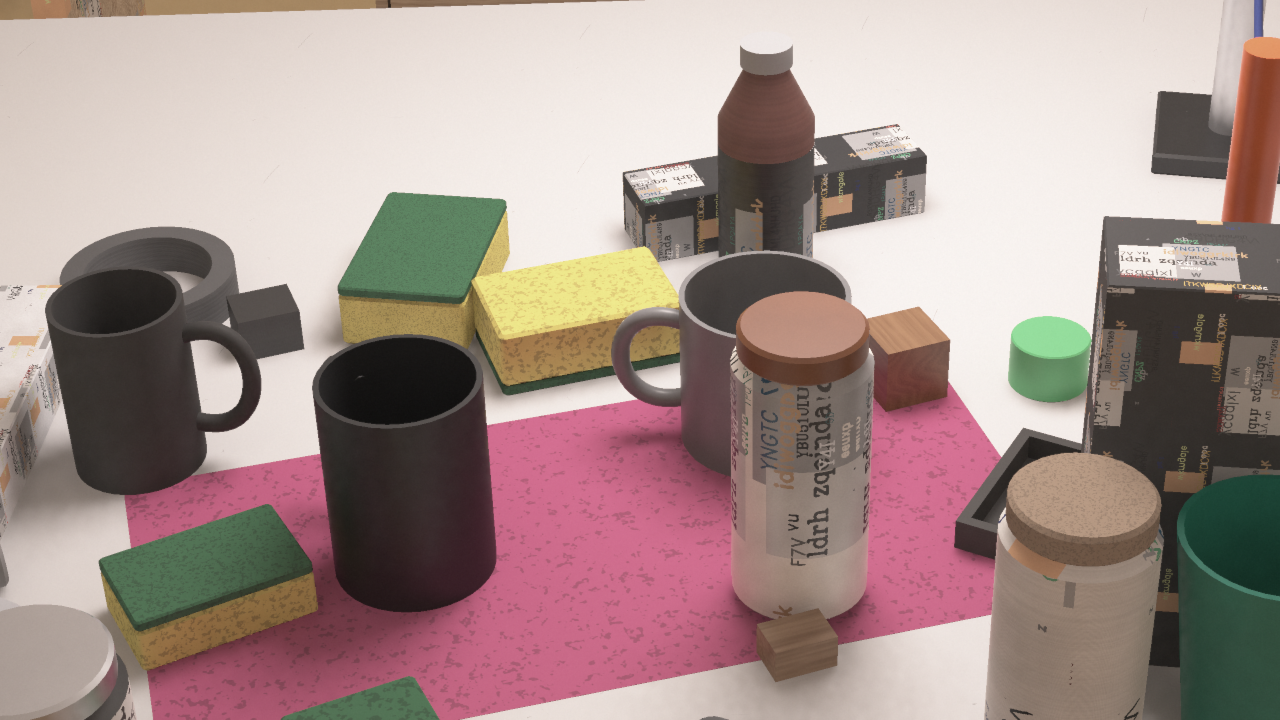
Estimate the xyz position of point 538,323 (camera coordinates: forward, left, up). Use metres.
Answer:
(1.261, 0.056, 0.020)

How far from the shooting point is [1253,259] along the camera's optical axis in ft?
3.198

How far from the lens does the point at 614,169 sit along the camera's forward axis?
149.2 cm

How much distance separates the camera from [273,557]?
3.625 ft

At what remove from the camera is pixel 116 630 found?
3.643 ft

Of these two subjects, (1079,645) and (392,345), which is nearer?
(1079,645)

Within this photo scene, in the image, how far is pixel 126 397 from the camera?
1.171 m

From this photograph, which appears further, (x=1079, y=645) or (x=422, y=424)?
(x=422, y=424)

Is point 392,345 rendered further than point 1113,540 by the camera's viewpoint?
Yes

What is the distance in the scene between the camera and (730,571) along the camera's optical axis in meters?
1.136

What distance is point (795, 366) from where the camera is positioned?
101.6 cm

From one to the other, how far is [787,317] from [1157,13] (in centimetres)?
73.8

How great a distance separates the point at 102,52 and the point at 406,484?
712 millimetres

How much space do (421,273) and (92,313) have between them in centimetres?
19.4

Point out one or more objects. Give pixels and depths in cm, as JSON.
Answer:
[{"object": "mug", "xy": [137, 379], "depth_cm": 116.7}, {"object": "box", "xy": [842, 191], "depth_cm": 140.5}]

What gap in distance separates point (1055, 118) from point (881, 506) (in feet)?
1.500

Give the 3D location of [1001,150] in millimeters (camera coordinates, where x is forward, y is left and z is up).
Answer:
(1500, -237, 138)

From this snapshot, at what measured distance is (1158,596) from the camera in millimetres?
1045
